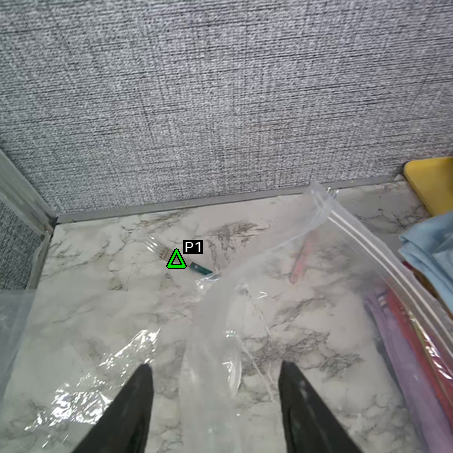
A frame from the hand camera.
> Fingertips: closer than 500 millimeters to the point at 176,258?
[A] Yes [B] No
A
